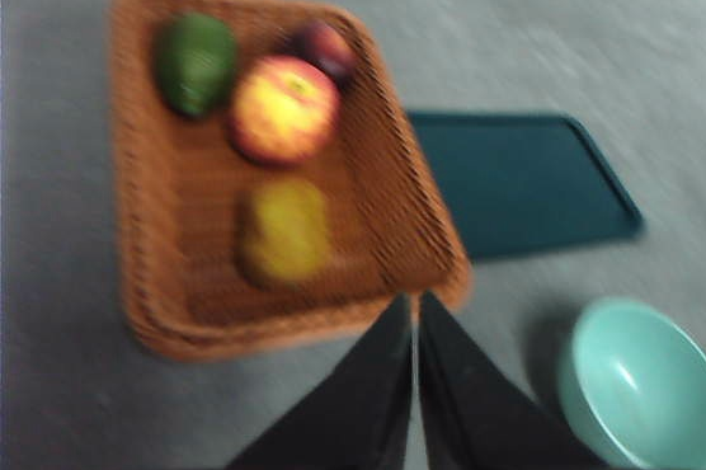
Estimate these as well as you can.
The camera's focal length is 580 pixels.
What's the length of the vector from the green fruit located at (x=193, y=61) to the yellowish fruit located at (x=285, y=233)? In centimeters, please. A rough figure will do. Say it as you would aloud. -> Fourteen centimetres.
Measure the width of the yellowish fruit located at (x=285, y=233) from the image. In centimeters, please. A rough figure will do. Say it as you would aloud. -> Five centimetres.
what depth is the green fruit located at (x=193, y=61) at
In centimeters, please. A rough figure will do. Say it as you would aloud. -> Thirty-nine centimetres.
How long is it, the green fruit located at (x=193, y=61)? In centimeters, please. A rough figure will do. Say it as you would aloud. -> Seven centimetres.
